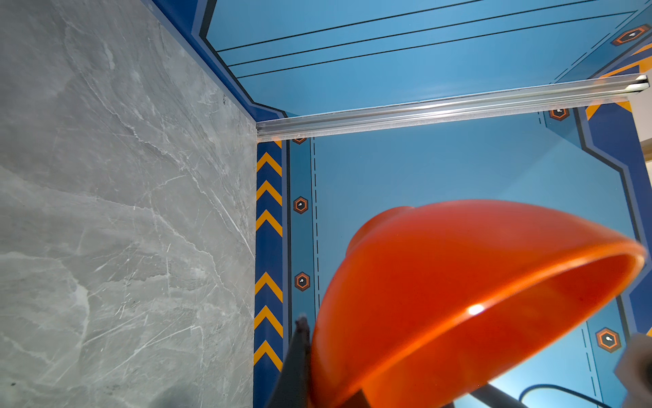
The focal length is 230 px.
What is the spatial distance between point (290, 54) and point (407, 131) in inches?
14.54

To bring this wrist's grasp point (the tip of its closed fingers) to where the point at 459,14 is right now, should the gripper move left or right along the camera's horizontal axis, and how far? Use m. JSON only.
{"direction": "right", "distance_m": 0.237}

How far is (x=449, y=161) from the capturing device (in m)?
0.61

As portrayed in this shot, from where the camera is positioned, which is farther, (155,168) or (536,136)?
(536,136)

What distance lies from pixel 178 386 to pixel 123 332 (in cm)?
12.9

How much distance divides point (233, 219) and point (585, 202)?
814 mm

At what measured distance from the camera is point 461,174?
59.6 cm

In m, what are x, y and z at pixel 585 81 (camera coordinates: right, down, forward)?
(0.639, -0.264, 0.545)

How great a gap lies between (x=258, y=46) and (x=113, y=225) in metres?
0.36

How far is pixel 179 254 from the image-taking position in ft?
1.10

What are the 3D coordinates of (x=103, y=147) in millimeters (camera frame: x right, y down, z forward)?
(-227, -52, 242)

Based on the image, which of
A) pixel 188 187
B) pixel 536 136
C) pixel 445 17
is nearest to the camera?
pixel 188 187

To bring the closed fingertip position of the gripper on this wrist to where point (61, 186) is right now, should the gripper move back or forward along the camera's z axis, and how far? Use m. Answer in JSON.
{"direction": "forward", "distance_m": 0.111}

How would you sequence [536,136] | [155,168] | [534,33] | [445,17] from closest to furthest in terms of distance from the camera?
[155,168] → [445,17] → [534,33] → [536,136]

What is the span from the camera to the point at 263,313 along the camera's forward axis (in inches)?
24.63

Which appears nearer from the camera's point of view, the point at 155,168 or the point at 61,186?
the point at 61,186

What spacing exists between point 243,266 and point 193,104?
323mm

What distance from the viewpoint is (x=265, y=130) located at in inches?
27.02

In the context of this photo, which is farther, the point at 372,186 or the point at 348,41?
the point at 372,186

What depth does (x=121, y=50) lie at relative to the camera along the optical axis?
266 millimetres

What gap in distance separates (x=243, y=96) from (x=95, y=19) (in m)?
0.33

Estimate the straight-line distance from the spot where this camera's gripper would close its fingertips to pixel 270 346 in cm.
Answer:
61.6

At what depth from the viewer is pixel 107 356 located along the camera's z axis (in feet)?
0.77

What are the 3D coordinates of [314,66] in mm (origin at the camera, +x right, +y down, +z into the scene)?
(-7, -261, 479)

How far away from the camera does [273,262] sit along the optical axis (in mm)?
643

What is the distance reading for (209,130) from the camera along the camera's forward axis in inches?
16.62

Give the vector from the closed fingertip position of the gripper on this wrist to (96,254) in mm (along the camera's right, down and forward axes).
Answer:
(-222, 0, 135)
